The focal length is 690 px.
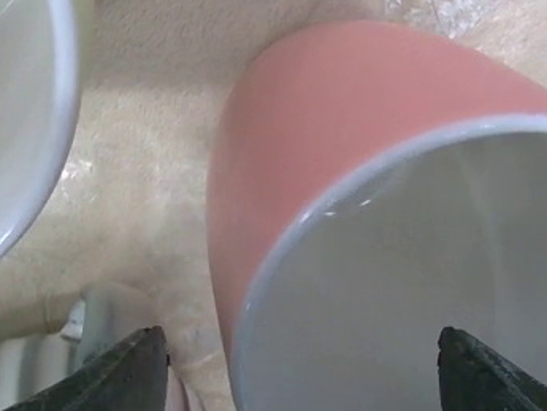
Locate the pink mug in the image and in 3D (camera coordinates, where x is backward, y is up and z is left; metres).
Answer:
(368, 156), at (-0.098, 0.007, -0.014)

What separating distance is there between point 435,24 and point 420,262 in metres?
0.07

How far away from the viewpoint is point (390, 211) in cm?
19.9

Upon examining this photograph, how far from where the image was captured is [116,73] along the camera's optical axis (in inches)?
7.39

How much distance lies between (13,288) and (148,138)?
0.06 metres

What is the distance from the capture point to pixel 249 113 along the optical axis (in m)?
0.16

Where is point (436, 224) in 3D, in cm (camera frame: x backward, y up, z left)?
(-18.7, -0.5, -4.5)

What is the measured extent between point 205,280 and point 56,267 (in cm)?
4.5

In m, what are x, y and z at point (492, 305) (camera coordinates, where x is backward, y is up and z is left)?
(-0.166, -0.025, -0.054)

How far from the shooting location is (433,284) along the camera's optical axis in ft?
0.59

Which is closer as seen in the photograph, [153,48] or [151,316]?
[153,48]

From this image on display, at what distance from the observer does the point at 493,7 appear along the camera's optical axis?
0.20 meters

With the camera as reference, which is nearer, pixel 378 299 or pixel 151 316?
pixel 378 299

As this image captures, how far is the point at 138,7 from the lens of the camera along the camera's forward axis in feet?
0.59

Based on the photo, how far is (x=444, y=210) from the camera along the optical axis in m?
0.19

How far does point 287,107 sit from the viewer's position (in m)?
0.14

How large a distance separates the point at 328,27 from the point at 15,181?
0.10 metres

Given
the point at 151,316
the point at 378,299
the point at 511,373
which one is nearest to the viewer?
the point at 511,373
